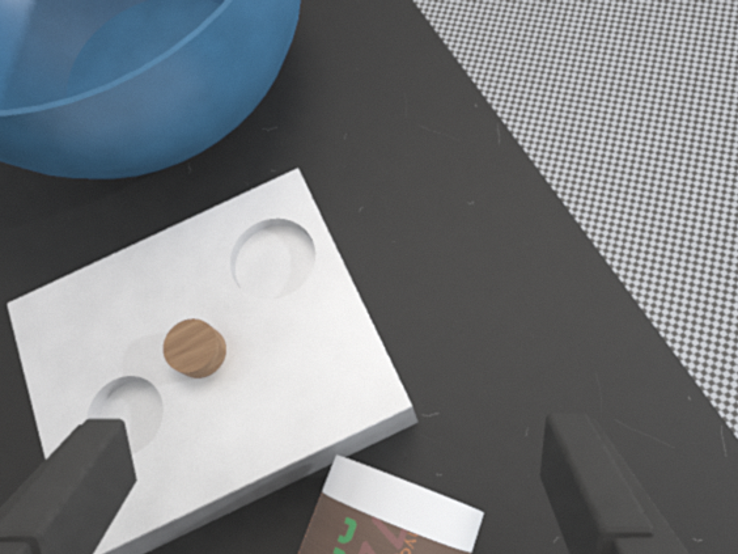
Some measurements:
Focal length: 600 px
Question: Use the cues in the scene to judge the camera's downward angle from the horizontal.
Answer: Around 67°.

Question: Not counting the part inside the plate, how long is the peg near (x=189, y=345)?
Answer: Around 1.2 cm.

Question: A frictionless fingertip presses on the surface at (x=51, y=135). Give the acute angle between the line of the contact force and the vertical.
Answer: Around 88°.

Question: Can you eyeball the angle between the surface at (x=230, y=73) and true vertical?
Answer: Around 6°.

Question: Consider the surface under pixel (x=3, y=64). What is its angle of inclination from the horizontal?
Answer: Around 52°.

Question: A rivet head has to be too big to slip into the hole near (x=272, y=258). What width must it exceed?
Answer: Around 3.9 cm.

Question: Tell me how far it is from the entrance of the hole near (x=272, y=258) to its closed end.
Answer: Around 0.7 cm.

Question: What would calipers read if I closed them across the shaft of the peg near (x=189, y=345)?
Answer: Around 2.3 cm.

